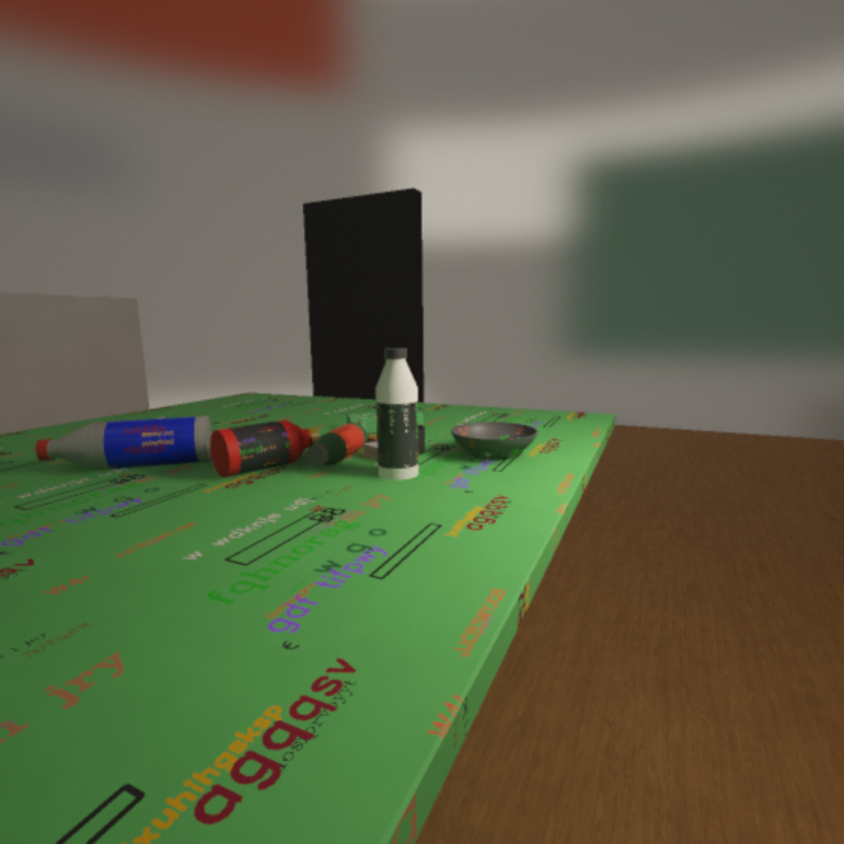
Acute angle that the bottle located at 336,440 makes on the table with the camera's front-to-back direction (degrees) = 16
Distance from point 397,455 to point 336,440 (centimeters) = 11.3
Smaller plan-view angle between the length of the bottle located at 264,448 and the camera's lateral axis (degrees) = 43
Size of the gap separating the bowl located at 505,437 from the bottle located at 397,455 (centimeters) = 8.0
